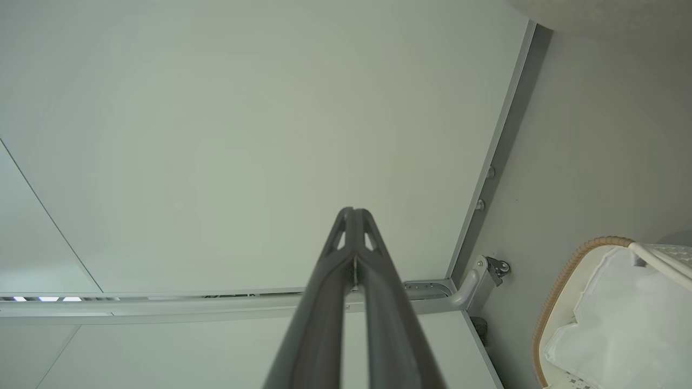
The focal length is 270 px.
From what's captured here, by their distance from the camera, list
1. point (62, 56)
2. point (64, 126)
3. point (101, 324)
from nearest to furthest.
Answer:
point (62, 56) → point (64, 126) → point (101, 324)

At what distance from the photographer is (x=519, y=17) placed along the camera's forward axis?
50.3 centimetres

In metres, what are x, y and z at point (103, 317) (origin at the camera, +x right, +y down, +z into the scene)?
(-0.697, 0.357, 0.731)

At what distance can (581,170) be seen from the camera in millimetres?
488

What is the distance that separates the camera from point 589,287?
367mm

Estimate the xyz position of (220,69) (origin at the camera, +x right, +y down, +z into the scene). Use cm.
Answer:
(-24.8, -24.8, 52.1)

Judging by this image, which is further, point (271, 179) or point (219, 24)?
point (271, 179)

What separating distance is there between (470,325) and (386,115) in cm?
63.7

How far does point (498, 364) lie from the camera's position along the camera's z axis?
2.450 feet

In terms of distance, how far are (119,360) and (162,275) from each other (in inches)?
9.08

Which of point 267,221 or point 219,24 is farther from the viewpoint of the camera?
point 267,221

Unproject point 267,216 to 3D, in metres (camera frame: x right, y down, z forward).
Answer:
(-0.208, 0.061, 0.712)

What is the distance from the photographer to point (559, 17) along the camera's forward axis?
0.22 metres

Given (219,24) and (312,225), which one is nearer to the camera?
(219,24)

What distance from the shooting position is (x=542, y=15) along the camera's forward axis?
244mm

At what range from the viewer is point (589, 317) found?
381mm

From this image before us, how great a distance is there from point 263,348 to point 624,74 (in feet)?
3.09

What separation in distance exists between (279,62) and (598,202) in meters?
0.65

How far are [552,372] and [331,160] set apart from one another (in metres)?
0.57

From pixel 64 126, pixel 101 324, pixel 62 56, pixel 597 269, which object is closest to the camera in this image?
pixel 597 269

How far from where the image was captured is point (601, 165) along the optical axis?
449 mm

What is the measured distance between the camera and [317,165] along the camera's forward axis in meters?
0.65

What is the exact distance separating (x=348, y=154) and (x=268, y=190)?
0.22 metres
